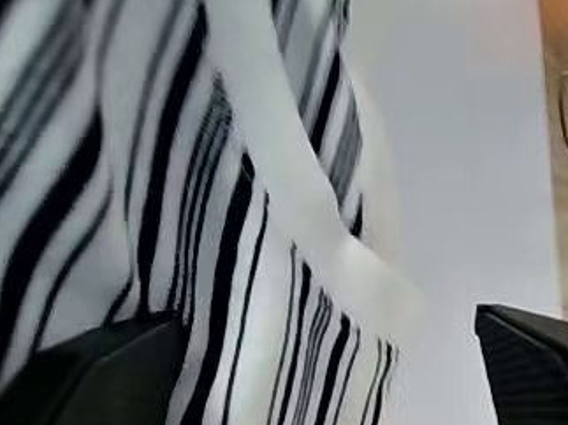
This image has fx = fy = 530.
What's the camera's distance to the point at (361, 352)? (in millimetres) 148
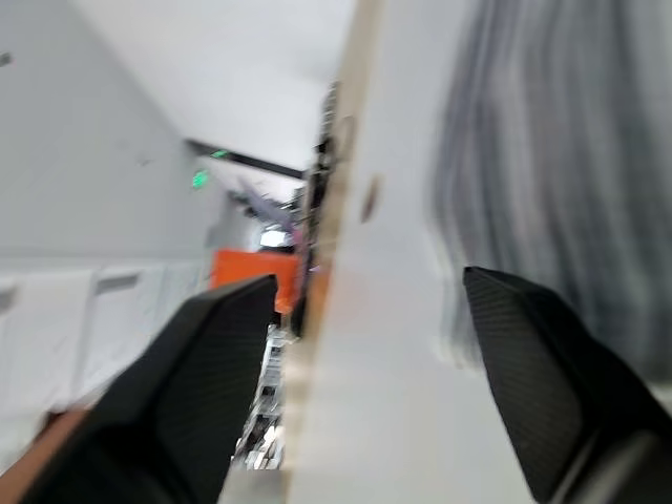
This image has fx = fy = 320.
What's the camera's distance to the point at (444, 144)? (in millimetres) 201
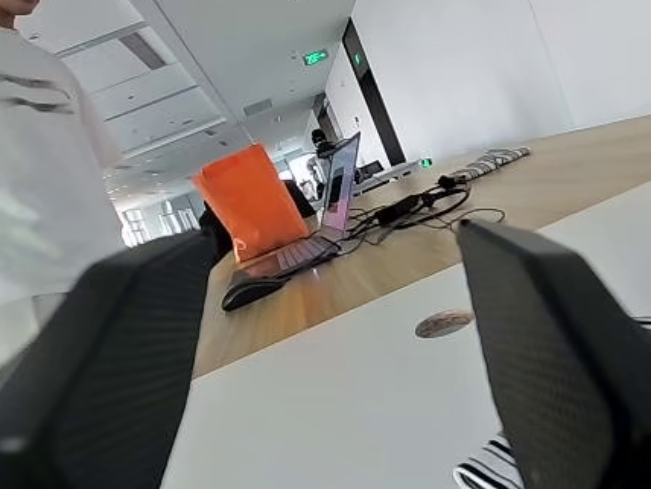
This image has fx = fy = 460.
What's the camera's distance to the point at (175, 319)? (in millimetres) 79
